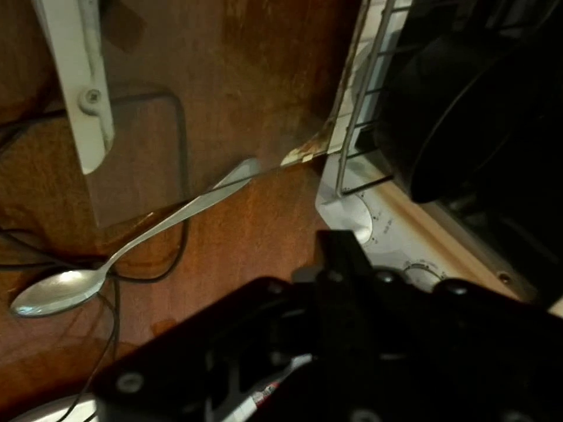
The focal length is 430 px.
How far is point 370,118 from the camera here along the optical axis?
247 mm

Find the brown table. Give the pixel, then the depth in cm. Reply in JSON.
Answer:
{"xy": [240, 252], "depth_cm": 38.6}

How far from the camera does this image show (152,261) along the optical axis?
329 millimetres

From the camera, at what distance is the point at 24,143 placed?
0.212 m

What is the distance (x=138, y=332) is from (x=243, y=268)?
11.2cm

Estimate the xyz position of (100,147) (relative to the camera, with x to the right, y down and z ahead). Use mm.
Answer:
(-79, -28, 183)

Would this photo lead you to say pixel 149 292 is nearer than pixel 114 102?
No

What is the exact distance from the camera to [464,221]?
0.253m

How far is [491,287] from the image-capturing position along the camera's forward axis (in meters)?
0.223

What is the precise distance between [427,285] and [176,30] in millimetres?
193

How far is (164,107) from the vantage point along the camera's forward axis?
24.4 cm

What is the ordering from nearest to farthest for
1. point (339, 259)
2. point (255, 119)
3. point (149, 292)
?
point (339, 259)
point (255, 119)
point (149, 292)

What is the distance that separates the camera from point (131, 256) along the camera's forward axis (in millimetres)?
313

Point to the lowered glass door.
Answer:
[228, 105]

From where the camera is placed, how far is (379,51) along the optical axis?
0.221 meters

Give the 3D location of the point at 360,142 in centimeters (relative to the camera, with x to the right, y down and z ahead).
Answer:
(4.6, -4.1, 25.7)

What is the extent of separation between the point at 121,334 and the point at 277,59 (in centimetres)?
27.1

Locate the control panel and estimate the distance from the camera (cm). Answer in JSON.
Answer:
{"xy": [395, 249], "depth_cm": 26.2}

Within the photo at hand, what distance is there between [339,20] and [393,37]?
58 millimetres

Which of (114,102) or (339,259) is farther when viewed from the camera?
(114,102)
